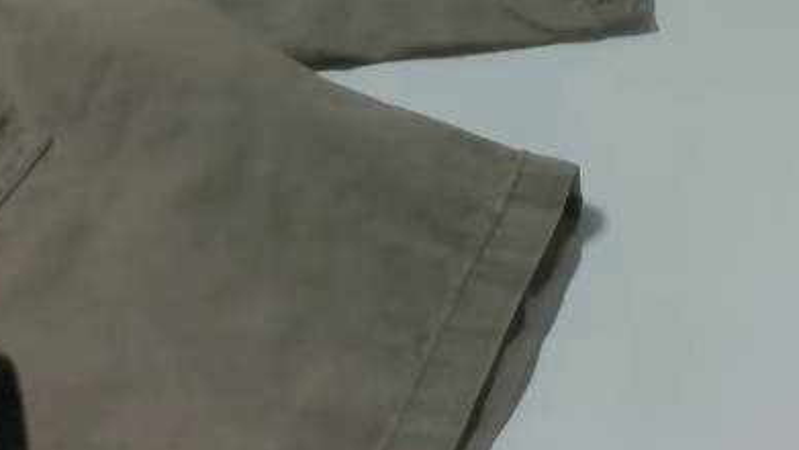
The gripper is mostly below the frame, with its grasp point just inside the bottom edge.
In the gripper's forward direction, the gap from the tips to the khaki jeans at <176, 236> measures 0.281 metres.
